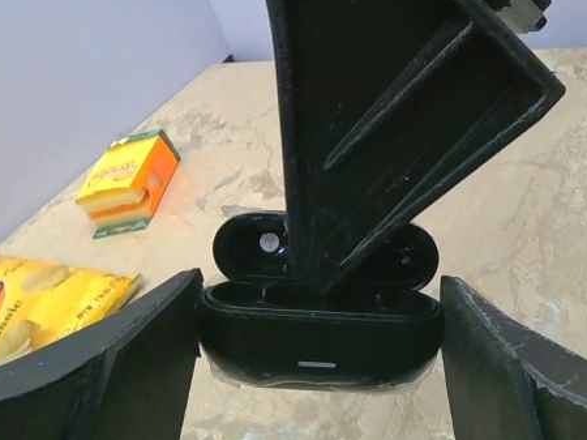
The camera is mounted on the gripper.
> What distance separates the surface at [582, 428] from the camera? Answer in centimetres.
5.9 cm
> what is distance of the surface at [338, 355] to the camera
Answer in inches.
5.1 in
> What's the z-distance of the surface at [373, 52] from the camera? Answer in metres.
0.108 m
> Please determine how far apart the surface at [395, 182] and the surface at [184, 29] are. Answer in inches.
31.7 in
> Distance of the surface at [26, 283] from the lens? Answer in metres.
0.510 m
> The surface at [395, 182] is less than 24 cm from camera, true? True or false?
true
